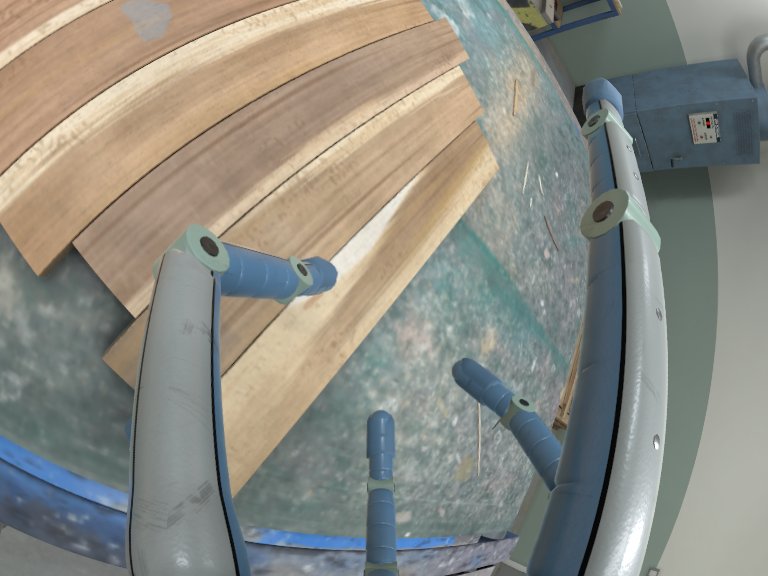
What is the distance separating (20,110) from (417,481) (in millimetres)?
439

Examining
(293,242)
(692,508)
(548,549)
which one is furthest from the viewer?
(692,508)

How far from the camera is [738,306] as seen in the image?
1.847 m

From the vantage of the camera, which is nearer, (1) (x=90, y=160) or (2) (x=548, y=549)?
(2) (x=548, y=549)

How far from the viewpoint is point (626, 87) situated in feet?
7.527

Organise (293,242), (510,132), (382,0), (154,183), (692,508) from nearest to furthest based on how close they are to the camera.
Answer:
(154,183) < (293,242) < (382,0) < (510,132) < (692,508)

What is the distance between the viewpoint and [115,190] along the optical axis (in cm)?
14.8

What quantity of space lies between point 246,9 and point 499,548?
30.92 inches

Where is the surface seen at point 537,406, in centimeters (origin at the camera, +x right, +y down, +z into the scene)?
(23.6, 18.2, 49.4)

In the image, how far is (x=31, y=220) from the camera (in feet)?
0.386

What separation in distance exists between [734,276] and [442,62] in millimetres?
3311

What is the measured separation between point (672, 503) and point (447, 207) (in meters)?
2.851

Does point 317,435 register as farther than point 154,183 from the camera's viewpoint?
Yes

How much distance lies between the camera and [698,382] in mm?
1893

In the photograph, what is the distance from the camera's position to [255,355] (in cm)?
20.6

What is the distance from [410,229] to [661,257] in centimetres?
341.1

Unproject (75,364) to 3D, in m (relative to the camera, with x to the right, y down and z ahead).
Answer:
(-0.179, 0.044, 0.149)

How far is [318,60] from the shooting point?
0.728 feet

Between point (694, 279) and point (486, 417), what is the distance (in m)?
3.147

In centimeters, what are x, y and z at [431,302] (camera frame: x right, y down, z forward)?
(4.4, 1.4, 33.0)

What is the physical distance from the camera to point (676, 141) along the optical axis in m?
2.114

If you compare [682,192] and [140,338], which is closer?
[140,338]

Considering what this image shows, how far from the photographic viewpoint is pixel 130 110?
148 millimetres
